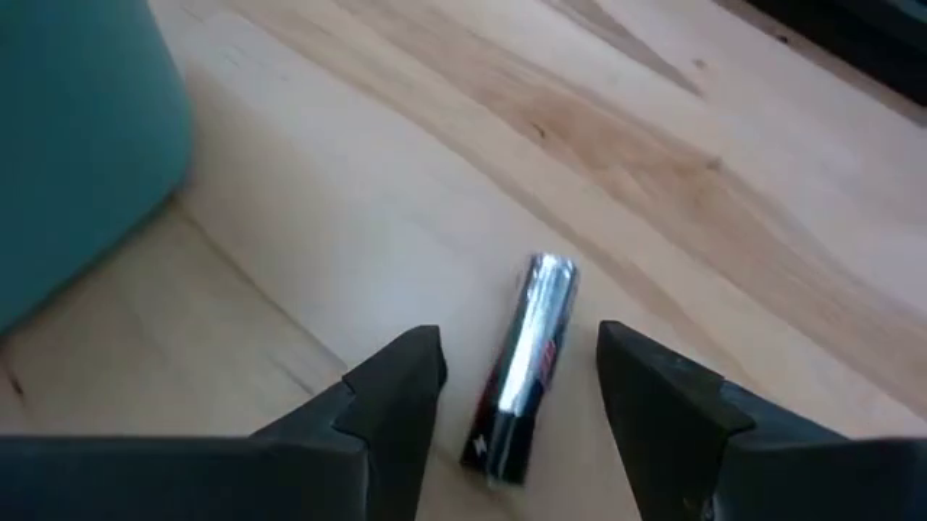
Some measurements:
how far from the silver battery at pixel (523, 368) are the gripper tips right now 8 mm.
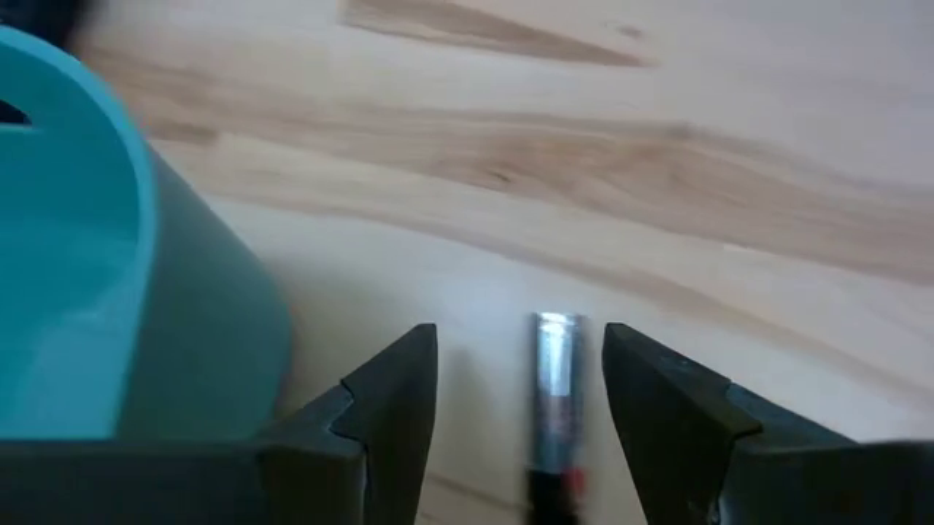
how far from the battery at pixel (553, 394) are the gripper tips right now 18 mm.
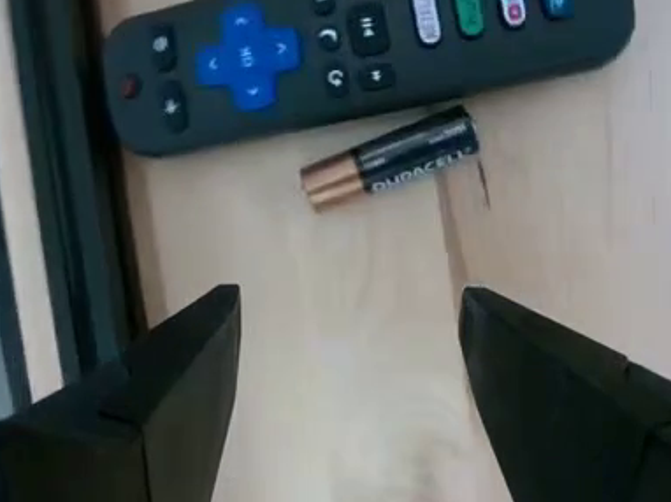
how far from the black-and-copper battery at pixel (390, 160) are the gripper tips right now 54 mm.
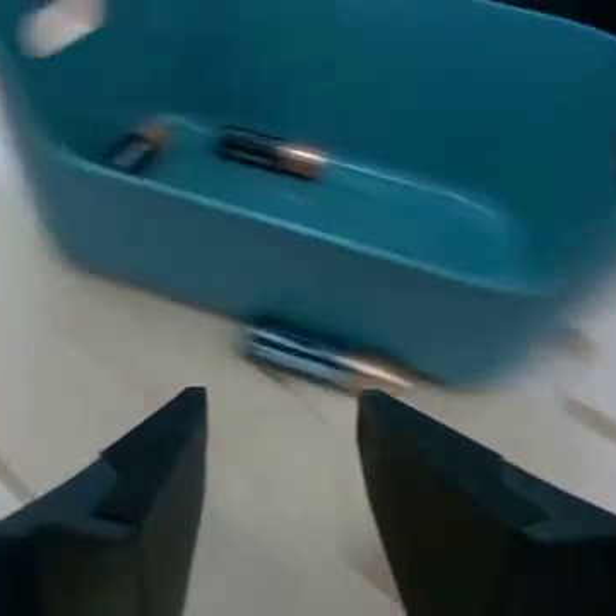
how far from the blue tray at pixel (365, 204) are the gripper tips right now 160 mm.
